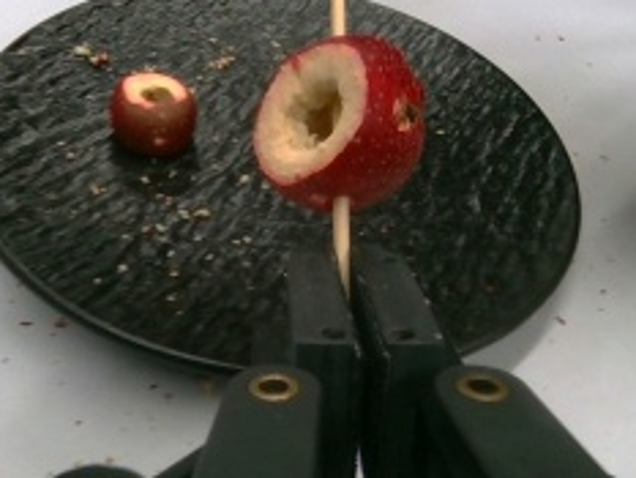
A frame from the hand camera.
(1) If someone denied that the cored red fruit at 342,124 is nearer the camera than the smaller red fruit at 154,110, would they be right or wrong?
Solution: wrong
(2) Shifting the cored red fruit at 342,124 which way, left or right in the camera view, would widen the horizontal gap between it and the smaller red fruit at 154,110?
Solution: right
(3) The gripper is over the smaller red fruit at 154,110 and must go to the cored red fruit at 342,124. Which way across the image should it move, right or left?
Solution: right
